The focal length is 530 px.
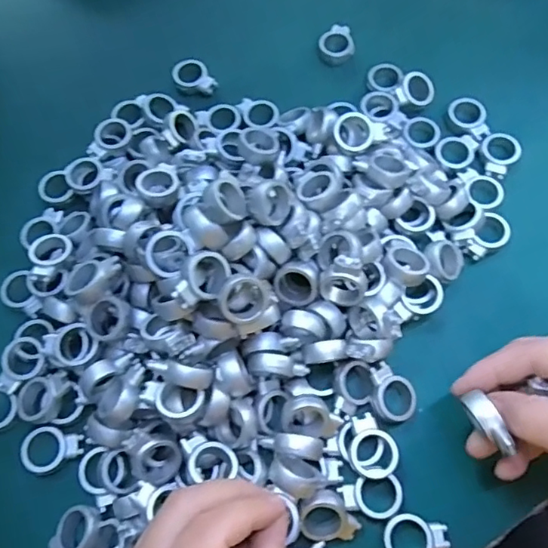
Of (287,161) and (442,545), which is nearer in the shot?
(442,545)

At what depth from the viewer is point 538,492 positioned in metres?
0.298

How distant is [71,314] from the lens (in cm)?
31.5

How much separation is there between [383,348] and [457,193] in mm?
118

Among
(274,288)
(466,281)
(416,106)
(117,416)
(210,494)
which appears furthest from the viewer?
(416,106)

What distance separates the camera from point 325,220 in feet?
1.024

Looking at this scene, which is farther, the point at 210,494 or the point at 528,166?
the point at 528,166

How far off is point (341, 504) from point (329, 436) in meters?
0.037

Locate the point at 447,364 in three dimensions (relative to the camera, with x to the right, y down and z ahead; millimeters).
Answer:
(109, 56, 332)

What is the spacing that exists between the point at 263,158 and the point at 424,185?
0.340 feet

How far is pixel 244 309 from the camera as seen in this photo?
0.291m

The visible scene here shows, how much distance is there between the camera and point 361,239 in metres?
0.318

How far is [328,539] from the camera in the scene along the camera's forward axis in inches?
11.24

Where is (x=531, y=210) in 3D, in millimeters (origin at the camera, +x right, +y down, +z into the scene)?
(176, -43, 363)

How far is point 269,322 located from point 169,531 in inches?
4.68

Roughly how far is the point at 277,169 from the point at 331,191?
0.044 metres

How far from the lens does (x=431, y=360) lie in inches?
13.00

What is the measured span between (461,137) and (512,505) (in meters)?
0.241

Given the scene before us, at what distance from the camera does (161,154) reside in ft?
1.168

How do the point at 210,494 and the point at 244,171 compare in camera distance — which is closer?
the point at 210,494

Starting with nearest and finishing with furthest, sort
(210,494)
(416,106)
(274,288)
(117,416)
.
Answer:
(210,494)
(117,416)
(274,288)
(416,106)

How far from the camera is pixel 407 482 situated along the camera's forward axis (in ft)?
1.007

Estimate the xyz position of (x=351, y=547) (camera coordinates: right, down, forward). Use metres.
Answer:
(0.042, 0.149, 0.290)
